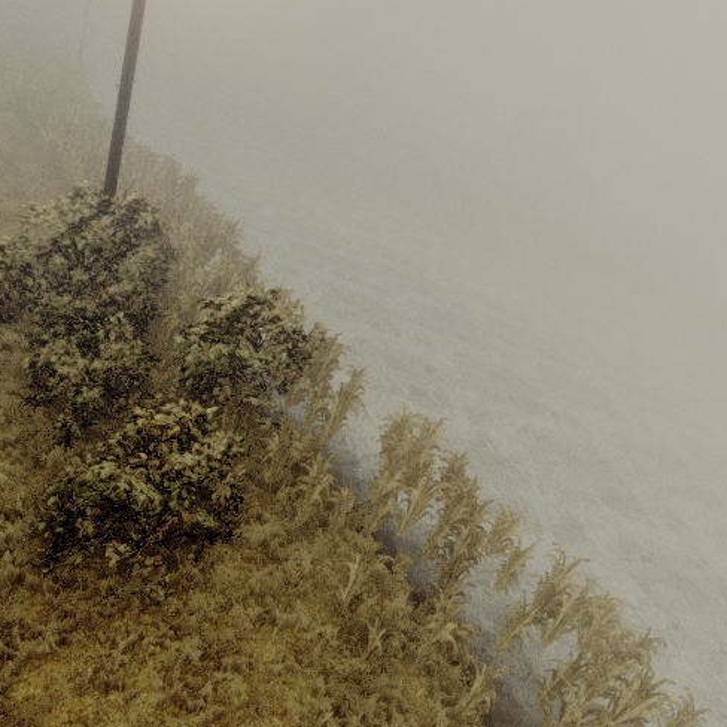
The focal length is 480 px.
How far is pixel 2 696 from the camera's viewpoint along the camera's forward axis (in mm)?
6386

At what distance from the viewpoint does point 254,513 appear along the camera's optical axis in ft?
31.7

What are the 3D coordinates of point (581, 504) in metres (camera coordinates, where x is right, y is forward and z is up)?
(6.77, 14.31, -4.34)

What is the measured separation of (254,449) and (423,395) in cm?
736

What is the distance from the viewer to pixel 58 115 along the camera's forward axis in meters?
25.1

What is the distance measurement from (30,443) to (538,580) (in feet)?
36.0

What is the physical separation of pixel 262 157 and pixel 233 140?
4606 millimetres

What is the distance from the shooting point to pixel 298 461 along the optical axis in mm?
9994

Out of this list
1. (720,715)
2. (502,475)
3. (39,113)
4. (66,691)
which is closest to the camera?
(66,691)

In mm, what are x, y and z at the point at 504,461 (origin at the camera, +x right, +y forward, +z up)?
(4525, 14918, -3094)

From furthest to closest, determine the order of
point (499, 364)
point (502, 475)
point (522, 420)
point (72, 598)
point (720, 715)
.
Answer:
1. point (499, 364)
2. point (522, 420)
3. point (502, 475)
4. point (720, 715)
5. point (72, 598)

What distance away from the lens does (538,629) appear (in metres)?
9.86

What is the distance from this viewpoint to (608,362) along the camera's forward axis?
91.2 ft

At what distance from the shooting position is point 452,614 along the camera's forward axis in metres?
7.61

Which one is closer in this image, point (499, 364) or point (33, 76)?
point (499, 364)

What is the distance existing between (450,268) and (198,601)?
29.8m

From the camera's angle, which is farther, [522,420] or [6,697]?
[522,420]

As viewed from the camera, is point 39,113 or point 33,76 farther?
point 33,76

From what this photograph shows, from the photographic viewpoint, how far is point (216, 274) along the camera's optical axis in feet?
54.7

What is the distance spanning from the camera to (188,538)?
819 cm
